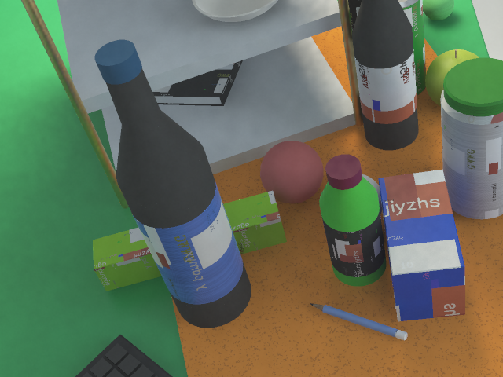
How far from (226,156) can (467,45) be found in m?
0.34

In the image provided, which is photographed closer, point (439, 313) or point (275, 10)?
point (439, 313)

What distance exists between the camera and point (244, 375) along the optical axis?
693 millimetres

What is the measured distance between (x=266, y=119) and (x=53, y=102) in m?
0.32

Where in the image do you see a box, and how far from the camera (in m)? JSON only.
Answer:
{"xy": [423, 246], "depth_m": 0.661}

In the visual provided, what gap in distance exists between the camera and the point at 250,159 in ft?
2.89

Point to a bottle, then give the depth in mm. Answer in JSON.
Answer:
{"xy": [352, 223], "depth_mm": 667}

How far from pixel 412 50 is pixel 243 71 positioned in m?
0.26

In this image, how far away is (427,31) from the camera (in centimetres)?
98.1

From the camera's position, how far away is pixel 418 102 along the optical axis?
2.928ft

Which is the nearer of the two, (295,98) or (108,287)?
(108,287)

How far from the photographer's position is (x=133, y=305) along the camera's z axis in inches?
30.54

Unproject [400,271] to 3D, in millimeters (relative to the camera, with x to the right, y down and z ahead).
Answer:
(126, 70, 648)

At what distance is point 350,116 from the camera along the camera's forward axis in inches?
34.57

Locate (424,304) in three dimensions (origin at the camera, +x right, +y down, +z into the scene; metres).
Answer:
(0.152, 0.102, 0.678)

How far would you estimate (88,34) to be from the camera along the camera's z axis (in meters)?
0.85

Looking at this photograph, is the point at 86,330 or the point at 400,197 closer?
the point at 400,197

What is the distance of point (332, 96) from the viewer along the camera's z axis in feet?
2.97

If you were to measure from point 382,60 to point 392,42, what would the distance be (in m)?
0.02
